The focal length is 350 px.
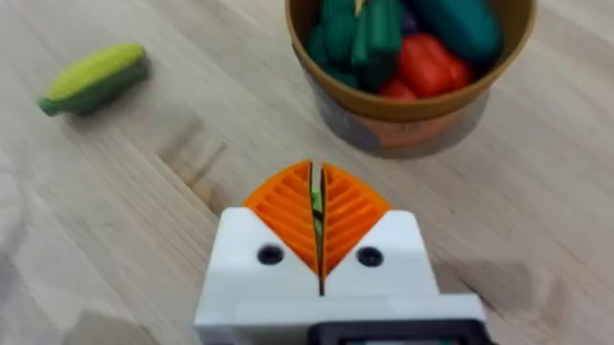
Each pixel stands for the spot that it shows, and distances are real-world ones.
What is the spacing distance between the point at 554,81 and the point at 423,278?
253 millimetres

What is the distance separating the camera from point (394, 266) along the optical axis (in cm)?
13.1

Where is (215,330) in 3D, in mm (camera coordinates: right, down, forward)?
(-30, 50, 108)

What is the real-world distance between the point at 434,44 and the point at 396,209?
0.393 ft

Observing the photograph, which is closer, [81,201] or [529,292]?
[529,292]

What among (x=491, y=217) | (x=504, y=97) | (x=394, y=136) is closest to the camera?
(x=394, y=136)

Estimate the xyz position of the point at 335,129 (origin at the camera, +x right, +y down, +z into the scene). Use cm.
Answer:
(1.9, -3.0, 27.9)

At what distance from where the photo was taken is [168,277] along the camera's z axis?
26.0 centimetres

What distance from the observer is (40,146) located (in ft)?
0.984

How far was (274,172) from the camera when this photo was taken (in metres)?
0.279

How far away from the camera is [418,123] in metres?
0.207

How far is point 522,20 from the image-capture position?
0.649 feet

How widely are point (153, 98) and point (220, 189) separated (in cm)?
10.6

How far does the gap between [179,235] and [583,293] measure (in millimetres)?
290

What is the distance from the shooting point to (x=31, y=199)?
286mm

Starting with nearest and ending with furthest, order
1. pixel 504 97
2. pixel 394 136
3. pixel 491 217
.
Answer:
pixel 394 136 → pixel 491 217 → pixel 504 97

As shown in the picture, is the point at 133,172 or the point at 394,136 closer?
the point at 394,136

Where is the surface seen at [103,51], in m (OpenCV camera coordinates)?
(-0.172, -0.096, 0.290)

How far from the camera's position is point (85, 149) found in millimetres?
296

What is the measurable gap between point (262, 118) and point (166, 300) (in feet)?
0.517

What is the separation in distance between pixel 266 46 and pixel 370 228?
0.222m

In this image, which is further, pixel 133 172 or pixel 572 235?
pixel 133 172

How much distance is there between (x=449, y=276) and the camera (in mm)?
248
